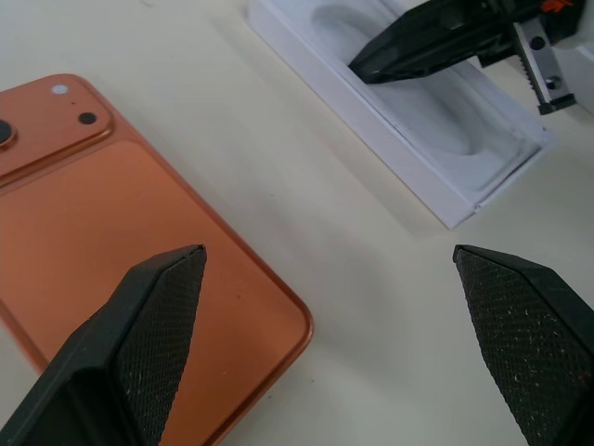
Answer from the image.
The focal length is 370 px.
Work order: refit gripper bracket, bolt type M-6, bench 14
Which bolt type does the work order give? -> M-6
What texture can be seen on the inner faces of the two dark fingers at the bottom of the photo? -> They have a fine, bumpy, grid-like texture.
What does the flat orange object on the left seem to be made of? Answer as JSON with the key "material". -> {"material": "metal"}
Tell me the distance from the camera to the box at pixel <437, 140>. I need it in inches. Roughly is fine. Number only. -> 8
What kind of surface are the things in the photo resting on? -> They are on a plain, smooth, pale surface.
